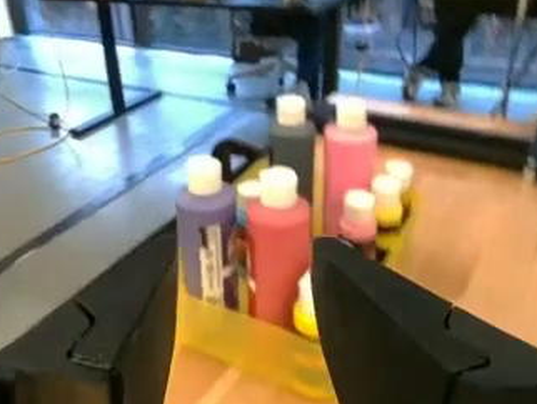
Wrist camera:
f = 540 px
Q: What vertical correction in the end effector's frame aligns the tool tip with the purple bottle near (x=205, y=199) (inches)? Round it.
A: The gripper's vertical error to the purple bottle near (x=205, y=199), expressed in its own frame, is 4 in down.
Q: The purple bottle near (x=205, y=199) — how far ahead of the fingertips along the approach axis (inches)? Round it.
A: Looks like 12 in.
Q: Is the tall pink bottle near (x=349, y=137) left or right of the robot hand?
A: That's right.
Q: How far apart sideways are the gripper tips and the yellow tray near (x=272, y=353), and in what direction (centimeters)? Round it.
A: 5 cm right to line up with the yellow tray near (x=272, y=353).
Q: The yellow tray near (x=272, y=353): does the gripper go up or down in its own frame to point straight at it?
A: In the gripper's own frame, the vertical direction toward the yellow tray near (x=272, y=353) is down.
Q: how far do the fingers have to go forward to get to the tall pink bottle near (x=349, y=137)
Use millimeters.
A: Close to 392 mm.
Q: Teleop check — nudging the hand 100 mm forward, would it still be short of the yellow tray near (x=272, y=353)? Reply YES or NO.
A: YES
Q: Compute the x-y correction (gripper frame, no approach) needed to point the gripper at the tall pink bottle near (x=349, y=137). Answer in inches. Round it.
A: The in-plane displacement from the gripper axis to the tall pink bottle near (x=349, y=137) amounts to 5 in right and 4 in down.
